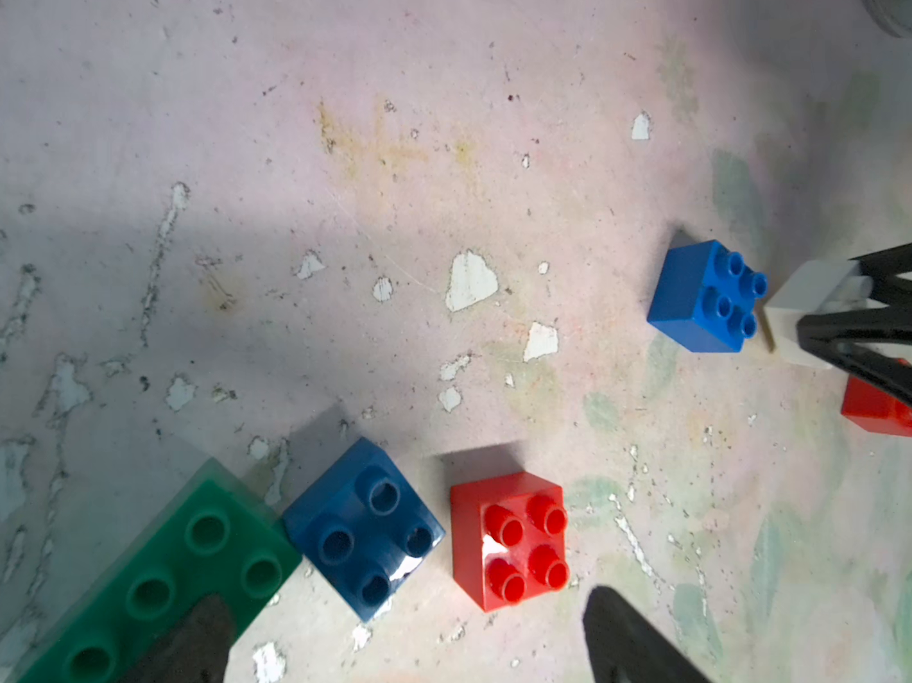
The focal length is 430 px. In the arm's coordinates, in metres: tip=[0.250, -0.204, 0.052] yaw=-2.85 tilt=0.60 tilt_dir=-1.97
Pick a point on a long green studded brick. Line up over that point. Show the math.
Long green studded brick: pixel (208, 548)
Where the gripper would land: (376, 553)
Offset right in the image ~ -0.040 m
Offset up in the image ~ 0.010 m
Image right, in the arm's axes = (cos(yaw), sin(yaw)) = (cos(-2.85), sin(-2.85)) = (-0.958, -0.287)
Image up, in the arm's axes = (-sin(yaw), cos(yaw)) = (0.287, -0.958)
Move = offset right * image right + offset up * image up = -0.040 * (-0.958, -0.287) + 0.010 * (0.287, -0.958) = (0.041, 0.002) m
New position = tip + move = (0.250, -0.204) + (0.041, 0.002) = (0.291, -0.202) m
Length of the move = sqrt(0.041**2 + 0.002**2) = 0.041 m
Already lined up (within 0.02 m)? 0.041 >= 0.02, so no
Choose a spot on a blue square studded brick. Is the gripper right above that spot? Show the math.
Blue square studded brick: pixel (362, 526)
Where the gripper would land: (376, 553)
Offset right in the image ~ -0.003 m
Offset up in the image ~ 0.006 m
Image right, in the arm's axes = (cos(yaw), sin(yaw)) = (cos(-2.85), sin(-2.85)) = (-0.958, -0.287)
Image up, in the arm's axes = (-sin(yaw), cos(yaw)) = (0.287, -0.958)
Move = offset right * image right + offset up * image up = -0.003 * (-0.958, -0.287) + 0.006 * (0.287, -0.958) = (0.005, -0.005) m
New position = tip + move = (0.250, -0.204) + (0.005, -0.005) = (0.255, -0.209) m
Length of the move = sqrt(0.005**2 + (-0.005)**2) = 0.007 m
Lined up (within 0.02 m)? 0.007 < 0.02, so yes
